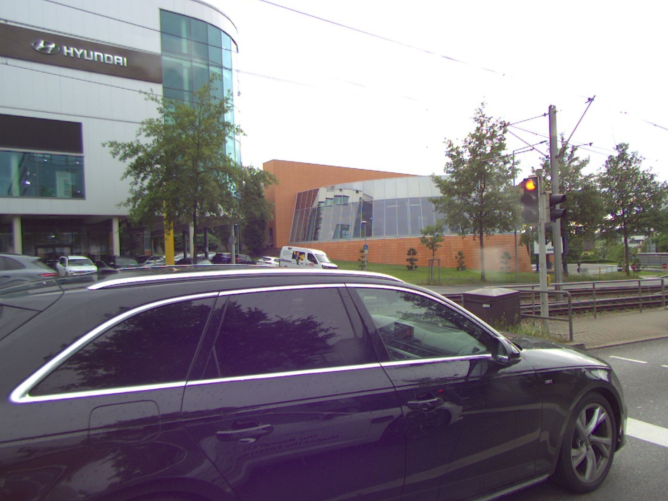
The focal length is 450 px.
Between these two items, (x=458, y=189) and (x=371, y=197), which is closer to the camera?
(x=458, y=189)

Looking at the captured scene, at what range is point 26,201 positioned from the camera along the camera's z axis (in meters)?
28.4

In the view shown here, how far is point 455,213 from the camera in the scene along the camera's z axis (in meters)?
37.8

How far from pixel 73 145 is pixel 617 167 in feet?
172

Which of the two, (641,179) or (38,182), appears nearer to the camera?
(38,182)

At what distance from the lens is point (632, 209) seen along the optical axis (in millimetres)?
49547

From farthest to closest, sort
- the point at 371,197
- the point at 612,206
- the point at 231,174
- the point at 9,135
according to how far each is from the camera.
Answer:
1. the point at 371,197
2. the point at 612,206
3. the point at 9,135
4. the point at 231,174

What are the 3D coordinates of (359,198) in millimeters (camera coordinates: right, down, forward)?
(3147, -6289, 56569)

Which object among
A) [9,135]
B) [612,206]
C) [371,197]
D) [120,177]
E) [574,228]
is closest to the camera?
[9,135]

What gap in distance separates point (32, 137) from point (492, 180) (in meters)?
33.2

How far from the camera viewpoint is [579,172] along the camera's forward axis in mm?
44221

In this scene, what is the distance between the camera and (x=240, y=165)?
82.1 ft

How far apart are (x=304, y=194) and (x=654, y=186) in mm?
41054

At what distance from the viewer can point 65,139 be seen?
97.5ft

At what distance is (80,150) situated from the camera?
30301mm

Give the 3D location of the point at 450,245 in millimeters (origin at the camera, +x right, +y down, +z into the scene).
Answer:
(13672, -581, 53523)

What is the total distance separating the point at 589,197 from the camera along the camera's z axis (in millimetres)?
43815

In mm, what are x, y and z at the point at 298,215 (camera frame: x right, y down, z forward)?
(-5298, -4961, 65449)

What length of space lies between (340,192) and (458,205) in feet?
78.3

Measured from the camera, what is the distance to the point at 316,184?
61292 mm

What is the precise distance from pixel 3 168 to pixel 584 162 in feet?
157

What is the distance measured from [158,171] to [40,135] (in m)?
12.1

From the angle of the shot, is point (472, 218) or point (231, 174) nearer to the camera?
point (231, 174)
